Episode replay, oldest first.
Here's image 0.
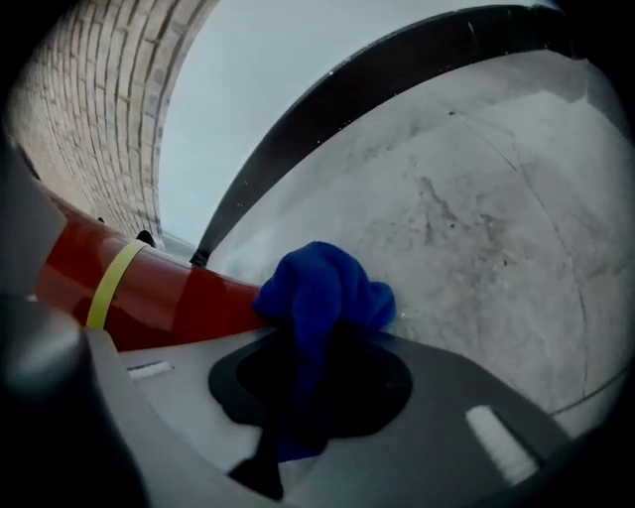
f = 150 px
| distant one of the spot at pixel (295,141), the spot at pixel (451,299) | the spot at pixel (295,141) |
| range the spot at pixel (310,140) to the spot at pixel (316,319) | 12.0 inches |
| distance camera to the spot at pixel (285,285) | 3.1 inches |
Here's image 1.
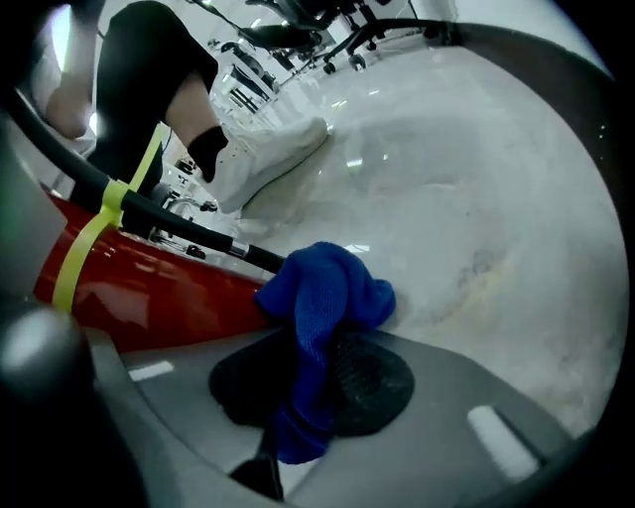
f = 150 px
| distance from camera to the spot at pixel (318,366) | 2.4 inches |
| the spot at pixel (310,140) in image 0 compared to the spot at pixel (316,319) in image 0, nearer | the spot at pixel (316,319) in image 0 |
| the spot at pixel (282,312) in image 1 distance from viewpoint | 3.1 inches |
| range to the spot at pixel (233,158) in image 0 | 12.9 inches |
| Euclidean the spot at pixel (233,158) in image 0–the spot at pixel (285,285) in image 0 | 16.1 inches |
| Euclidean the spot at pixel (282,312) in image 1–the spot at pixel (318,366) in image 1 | 1.3 inches |
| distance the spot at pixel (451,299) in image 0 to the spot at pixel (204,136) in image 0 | 21.6 inches |
